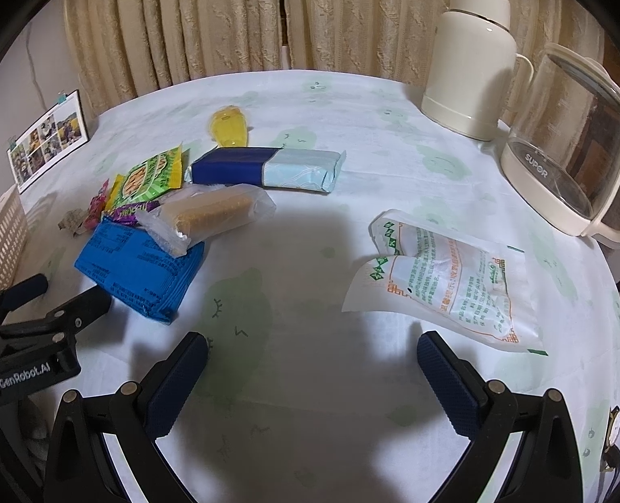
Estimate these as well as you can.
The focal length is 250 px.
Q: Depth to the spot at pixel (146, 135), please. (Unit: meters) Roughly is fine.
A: 0.29 m.
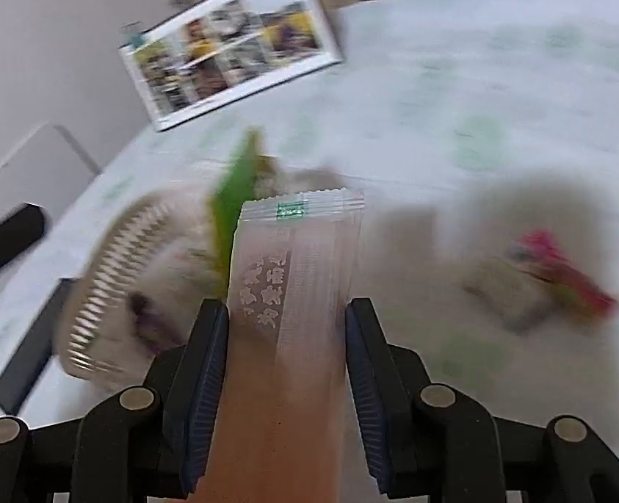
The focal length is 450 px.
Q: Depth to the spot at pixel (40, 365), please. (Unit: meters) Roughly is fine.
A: 0.37 m.
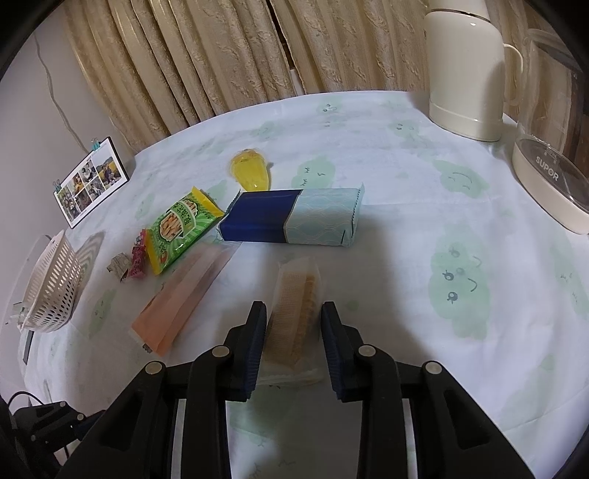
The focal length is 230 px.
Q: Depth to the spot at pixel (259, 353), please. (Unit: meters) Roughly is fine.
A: 0.09 m.
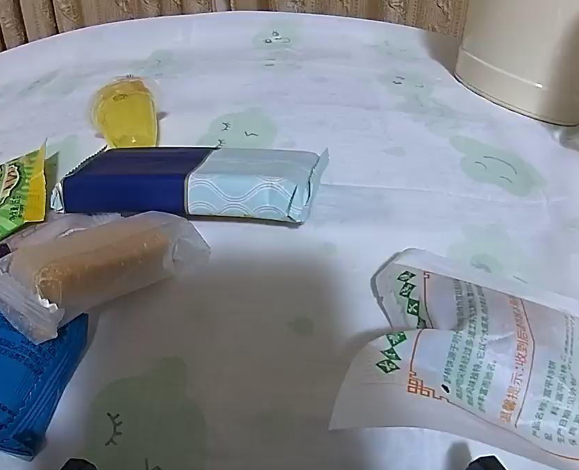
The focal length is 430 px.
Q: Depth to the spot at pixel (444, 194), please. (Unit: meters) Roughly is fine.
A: 0.20 m.
